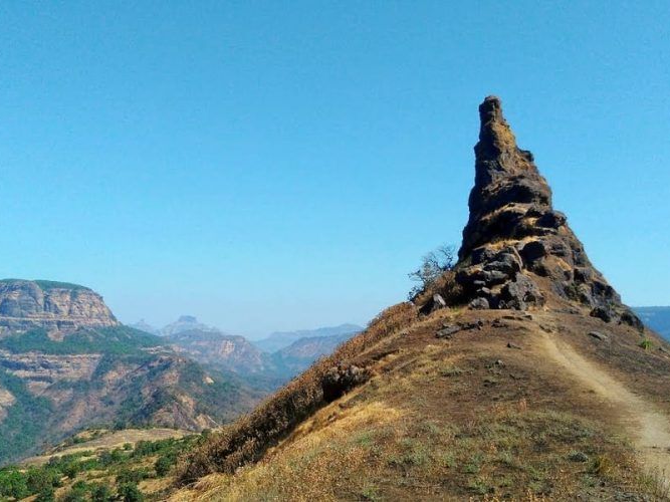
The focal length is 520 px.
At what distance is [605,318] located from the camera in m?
33.7

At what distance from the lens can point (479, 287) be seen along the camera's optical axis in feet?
104

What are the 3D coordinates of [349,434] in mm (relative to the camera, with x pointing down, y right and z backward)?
(5796, 444, -16506)

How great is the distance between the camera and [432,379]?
20424 mm

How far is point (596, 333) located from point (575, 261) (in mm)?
15274

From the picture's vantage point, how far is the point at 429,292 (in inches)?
1440

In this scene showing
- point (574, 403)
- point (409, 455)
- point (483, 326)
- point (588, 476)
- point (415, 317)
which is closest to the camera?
point (588, 476)

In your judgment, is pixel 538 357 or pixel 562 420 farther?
pixel 538 357

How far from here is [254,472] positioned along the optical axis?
15603 mm

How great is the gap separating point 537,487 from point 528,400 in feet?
21.2

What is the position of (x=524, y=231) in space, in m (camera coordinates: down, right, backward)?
(-1.53, 14.89, -41.13)

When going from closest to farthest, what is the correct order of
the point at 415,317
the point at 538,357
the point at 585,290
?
the point at 538,357 → the point at 415,317 → the point at 585,290

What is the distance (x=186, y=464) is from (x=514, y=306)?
63.1ft

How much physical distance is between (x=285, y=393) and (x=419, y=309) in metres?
10.9

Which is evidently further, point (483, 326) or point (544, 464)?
point (483, 326)

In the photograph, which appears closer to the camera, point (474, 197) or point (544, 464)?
point (544, 464)

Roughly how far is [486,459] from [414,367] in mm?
9409

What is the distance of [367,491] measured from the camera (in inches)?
469

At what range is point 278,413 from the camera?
78.6 ft

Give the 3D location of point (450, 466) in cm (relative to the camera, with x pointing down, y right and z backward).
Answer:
(522, 280, -1267)

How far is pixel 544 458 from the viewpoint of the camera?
12.5 meters

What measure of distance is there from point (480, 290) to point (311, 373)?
11515 mm

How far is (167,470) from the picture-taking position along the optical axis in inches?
2179
